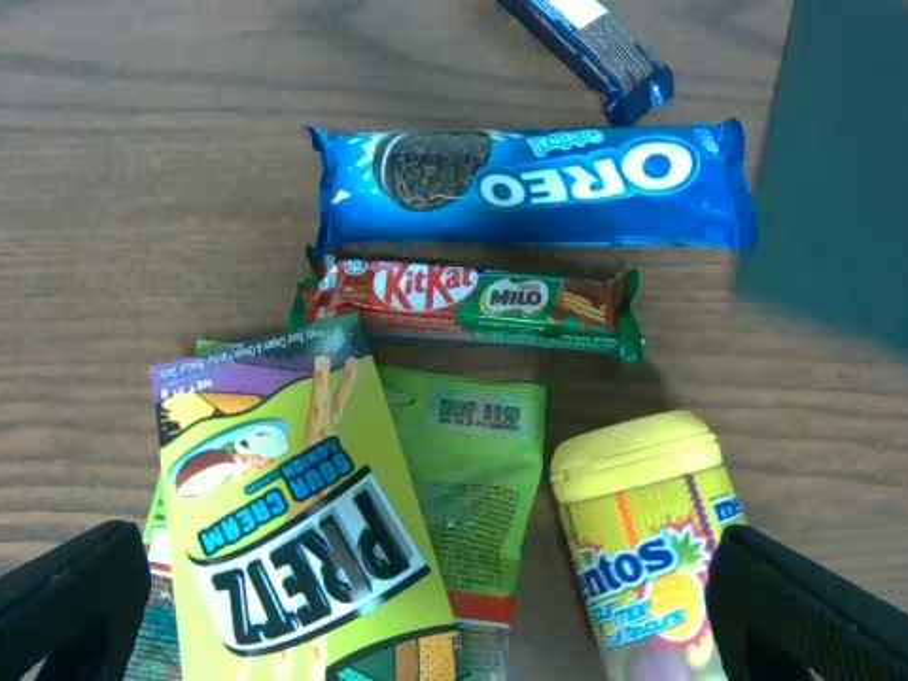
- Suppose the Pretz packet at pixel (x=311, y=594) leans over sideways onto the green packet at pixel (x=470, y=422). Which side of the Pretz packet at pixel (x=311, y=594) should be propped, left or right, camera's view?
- right
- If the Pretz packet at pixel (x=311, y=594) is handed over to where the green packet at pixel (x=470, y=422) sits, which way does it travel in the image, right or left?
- right
